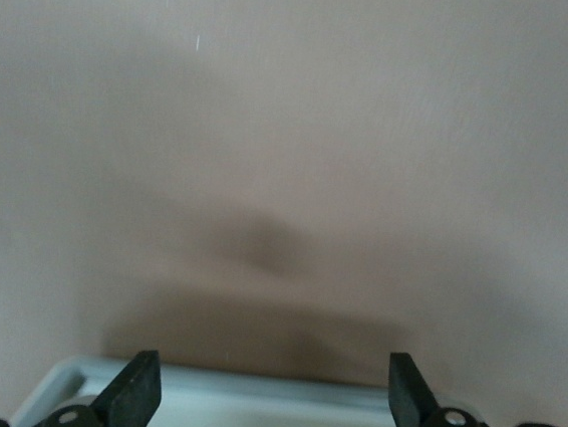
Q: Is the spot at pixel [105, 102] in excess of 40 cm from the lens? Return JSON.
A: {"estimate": false}
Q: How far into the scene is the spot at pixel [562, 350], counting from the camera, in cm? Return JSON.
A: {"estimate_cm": 26.2}
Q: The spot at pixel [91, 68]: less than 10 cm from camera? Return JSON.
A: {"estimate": false}
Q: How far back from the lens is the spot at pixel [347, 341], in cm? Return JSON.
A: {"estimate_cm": 26.3}
